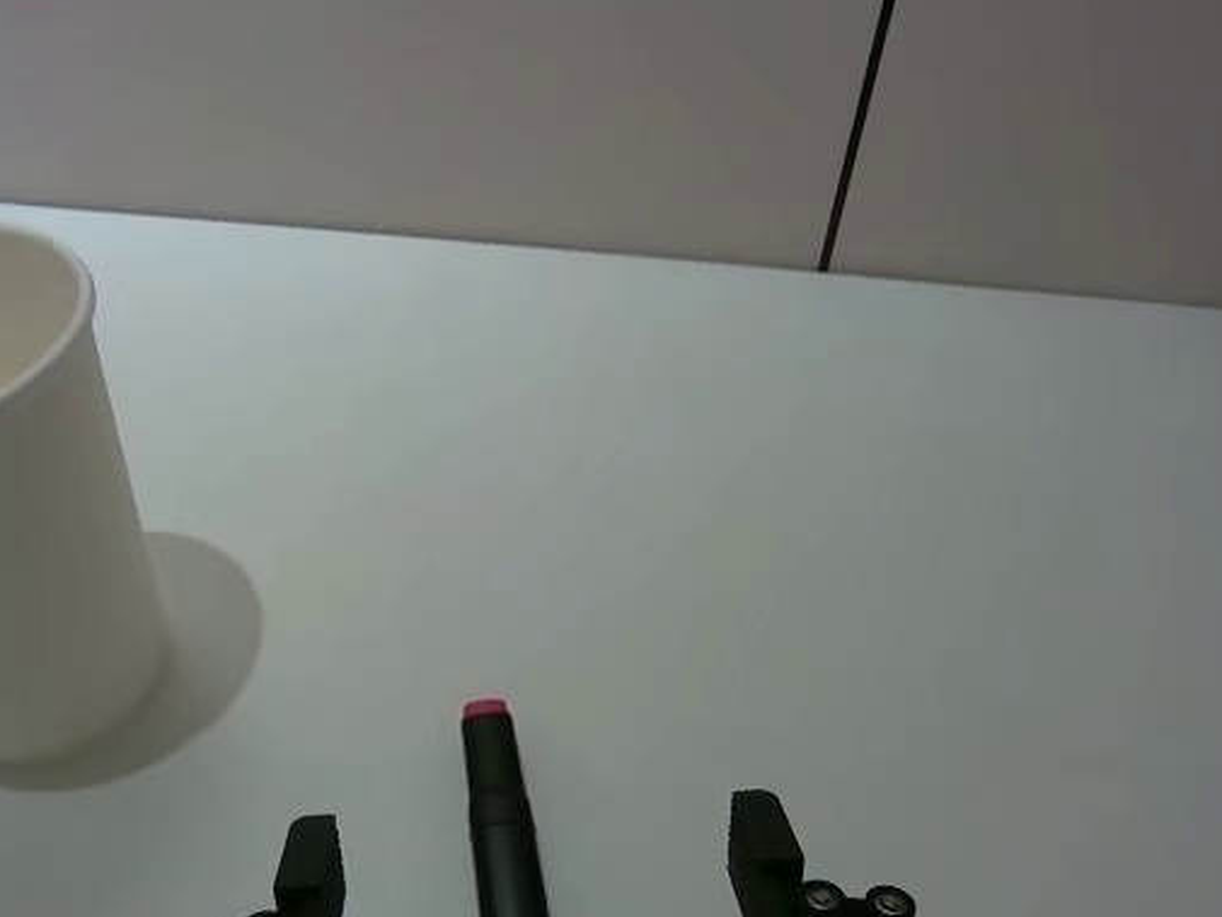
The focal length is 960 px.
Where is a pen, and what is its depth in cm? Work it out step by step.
Location: (506, 855)
Edge pixels: (475, 870), (537, 861)
Size in pixels = √((537 - 475)² + (870 - 861)²) = 63 px
Actual size ≈ 1.7 cm
Distance = focal length × actual size / size in pixels = 960 × 1.7 / 63 = 25.9 cm
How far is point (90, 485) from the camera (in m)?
0.224
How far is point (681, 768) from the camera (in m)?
0.300
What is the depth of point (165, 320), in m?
0.437
